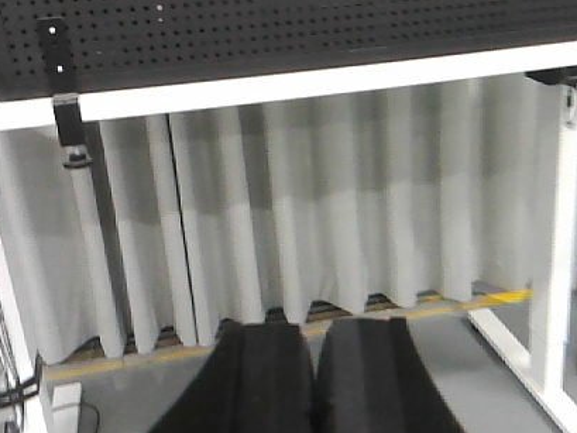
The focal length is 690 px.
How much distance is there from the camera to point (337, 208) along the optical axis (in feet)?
5.706

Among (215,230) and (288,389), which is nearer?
(288,389)

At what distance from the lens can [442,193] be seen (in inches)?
70.80

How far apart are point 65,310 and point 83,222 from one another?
26.5 centimetres

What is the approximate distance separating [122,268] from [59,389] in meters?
0.309

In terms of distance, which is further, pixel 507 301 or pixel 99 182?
pixel 507 301

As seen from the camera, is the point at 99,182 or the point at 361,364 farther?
the point at 99,182

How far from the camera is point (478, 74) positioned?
93.4 cm

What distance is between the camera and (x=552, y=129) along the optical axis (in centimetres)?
129.4

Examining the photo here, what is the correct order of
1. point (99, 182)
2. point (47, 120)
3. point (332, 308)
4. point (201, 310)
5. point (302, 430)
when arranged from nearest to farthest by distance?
point (302, 430) < point (47, 120) < point (99, 182) < point (201, 310) < point (332, 308)

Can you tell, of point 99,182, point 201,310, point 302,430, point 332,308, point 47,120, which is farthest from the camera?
point 332,308

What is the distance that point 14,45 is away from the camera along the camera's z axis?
837mm

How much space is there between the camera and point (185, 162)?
1587mm

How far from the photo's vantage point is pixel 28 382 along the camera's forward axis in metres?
1.239

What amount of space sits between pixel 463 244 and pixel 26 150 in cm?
110.8

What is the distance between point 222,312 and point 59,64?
41.37 inches

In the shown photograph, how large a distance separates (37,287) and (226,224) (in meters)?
0.460

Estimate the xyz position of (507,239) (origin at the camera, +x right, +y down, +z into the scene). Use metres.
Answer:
(0.601, 0.062, 1.898)

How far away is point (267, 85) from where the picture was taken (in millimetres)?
886

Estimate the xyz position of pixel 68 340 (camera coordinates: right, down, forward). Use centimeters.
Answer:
(-54.0, 30.4, 175.7)

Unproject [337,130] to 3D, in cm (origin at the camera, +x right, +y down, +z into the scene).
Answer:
(11.9, -20.7, 165.6)

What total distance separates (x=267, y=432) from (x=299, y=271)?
66.55 inches

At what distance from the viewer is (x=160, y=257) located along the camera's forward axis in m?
1.700
